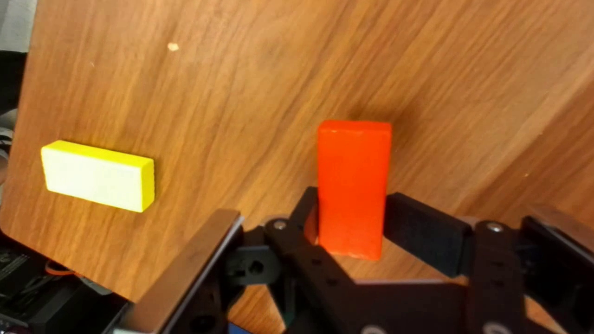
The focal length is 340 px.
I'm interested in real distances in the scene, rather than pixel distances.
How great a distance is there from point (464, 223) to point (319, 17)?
0.108 meters

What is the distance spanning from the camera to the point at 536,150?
0.167 metres

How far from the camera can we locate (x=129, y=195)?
0.197 meters

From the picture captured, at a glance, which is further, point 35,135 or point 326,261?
point 35,135

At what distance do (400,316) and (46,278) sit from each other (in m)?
1.221

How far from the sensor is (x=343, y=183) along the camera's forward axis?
0.148m

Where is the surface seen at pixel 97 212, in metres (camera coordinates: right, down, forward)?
(-0.132, 0.029, 0.225)

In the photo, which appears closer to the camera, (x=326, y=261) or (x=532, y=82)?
(x=326, y=261)

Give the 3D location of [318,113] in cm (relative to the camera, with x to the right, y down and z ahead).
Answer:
(1.0, -2.8, 17.5)

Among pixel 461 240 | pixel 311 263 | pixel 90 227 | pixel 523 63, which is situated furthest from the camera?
pixel 90 227

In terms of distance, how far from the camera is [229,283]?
114 millimetres

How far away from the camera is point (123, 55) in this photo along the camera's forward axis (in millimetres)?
178

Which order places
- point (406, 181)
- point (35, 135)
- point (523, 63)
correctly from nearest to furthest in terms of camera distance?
1. point (523, 63)
2. point (406, 181)
3. point (35, 135)

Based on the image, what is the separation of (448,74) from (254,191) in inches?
4.70

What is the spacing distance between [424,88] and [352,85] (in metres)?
0.034

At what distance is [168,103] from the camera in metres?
0.185

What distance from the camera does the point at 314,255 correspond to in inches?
3.78

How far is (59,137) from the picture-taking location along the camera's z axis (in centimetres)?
20.5

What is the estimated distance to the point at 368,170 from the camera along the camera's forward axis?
144mm

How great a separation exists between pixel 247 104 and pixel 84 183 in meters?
0.107

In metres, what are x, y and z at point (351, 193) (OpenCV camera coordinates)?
(0.024, 0.011, 0.148)

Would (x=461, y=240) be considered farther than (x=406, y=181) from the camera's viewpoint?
No
